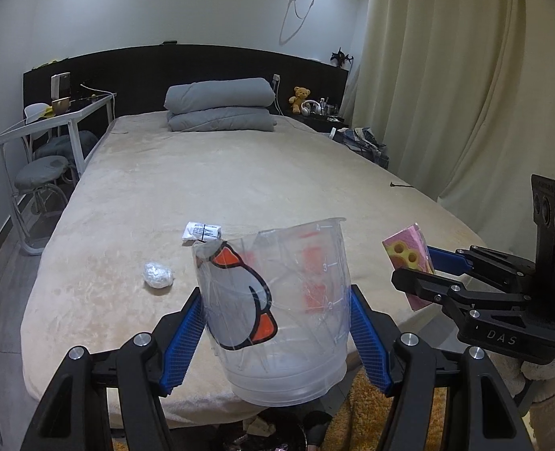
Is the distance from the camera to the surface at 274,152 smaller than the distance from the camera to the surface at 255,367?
no

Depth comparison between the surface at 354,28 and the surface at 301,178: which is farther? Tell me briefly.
Looks like the surface at 354,28.

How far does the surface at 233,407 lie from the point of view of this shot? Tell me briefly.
Roughly 31.8 cm.

